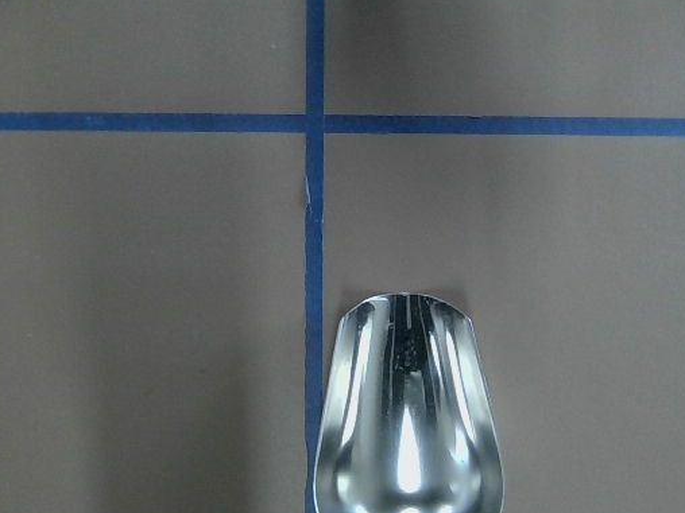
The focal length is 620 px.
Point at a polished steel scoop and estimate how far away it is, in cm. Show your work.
Location: (409, 477)
Opposite edges: (316, 463), (500, 463)
Size in pixels = 500 - 316 = 184 px
Real size: about 9.8 cm
Distance = focal length * real size / size in pixels = 620 * 9.8 / 184 = 33.0 cm
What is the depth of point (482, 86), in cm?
34.3
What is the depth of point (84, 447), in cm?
34.8
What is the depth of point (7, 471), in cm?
34.8
